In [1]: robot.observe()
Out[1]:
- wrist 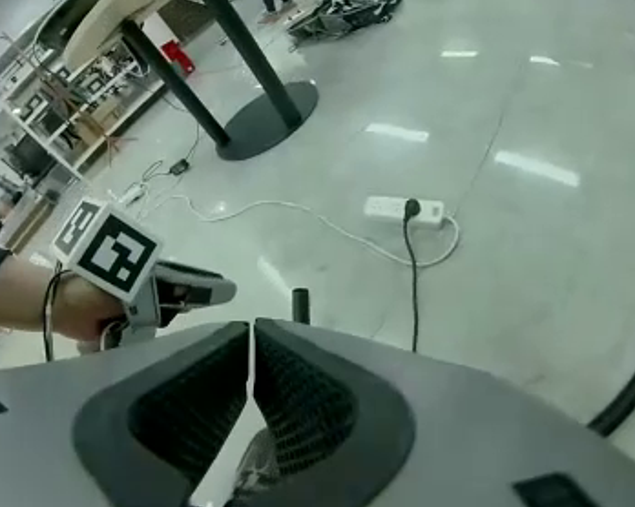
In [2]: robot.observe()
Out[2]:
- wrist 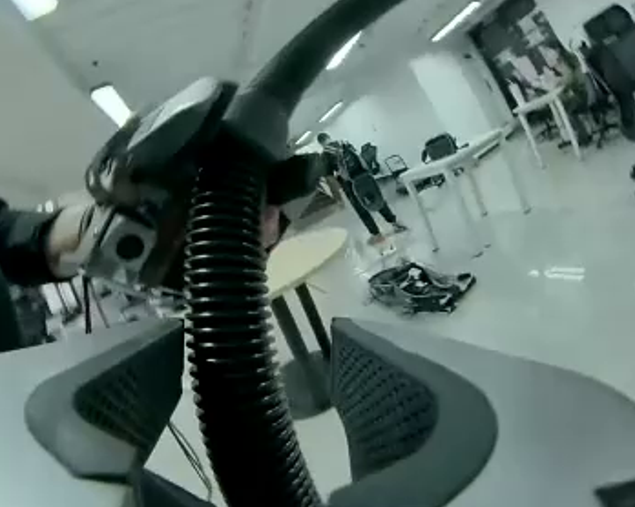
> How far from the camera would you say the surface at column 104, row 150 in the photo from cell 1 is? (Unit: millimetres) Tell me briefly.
Estimated at 2793 millimetres.
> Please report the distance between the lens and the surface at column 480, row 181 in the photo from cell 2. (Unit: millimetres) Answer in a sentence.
It's about 3825 millimetres away.
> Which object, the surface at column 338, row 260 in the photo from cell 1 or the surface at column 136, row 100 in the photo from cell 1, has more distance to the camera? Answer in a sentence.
The surface at column 136, row 100 in the photo from cell 1 is further away.
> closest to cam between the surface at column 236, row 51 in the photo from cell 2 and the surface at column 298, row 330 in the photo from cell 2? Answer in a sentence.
Pretty sure it's the surface at column 298, row 330 in the photo from cell 2.
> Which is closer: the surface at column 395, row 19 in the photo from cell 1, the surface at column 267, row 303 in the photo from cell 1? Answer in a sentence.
The nearer one is the surface at column 267, row 303 in the photo from cell 1.
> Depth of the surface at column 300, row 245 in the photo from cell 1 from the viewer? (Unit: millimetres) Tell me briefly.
Close to 743 millimetres.
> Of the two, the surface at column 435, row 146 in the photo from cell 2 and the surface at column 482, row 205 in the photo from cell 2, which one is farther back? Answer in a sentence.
The surface at column 482, row 205 in the photo from cell 2 is farther.
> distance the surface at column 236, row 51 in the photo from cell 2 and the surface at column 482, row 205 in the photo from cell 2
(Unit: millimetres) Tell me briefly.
3270 millimetres or so.
